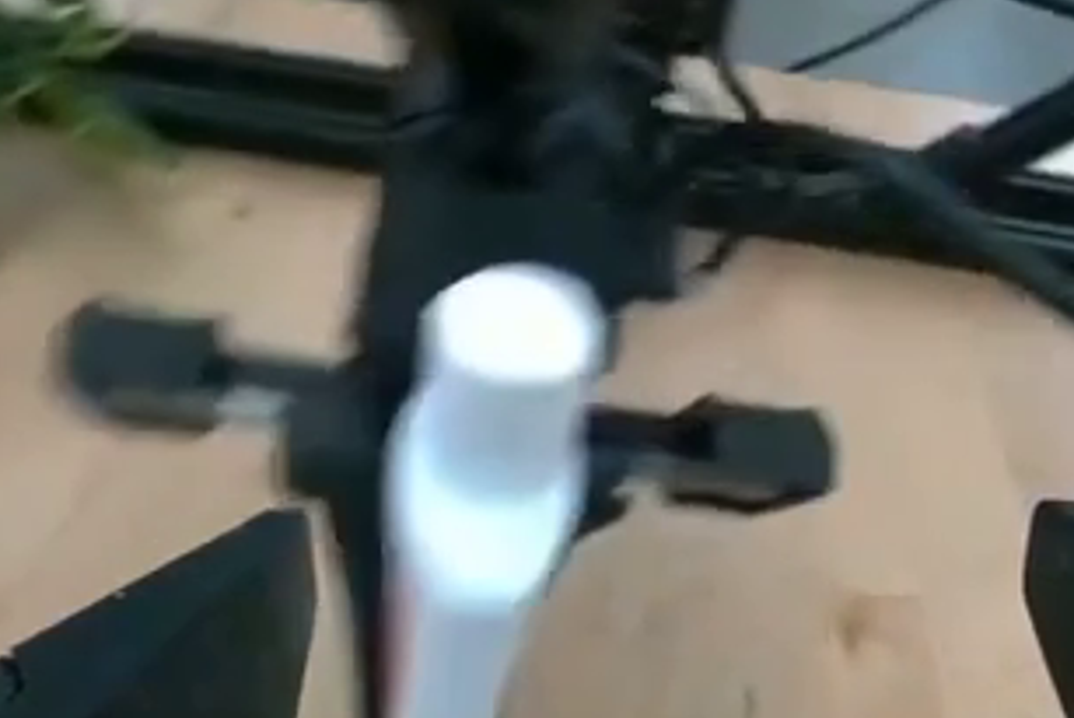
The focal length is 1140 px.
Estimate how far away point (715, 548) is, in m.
0.386
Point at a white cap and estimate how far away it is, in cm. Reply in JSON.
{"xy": [516, 320], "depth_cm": 17.7}
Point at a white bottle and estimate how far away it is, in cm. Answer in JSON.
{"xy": [484, 443], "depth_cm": 17.6}
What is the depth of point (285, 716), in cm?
9.8
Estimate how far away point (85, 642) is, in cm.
7.6
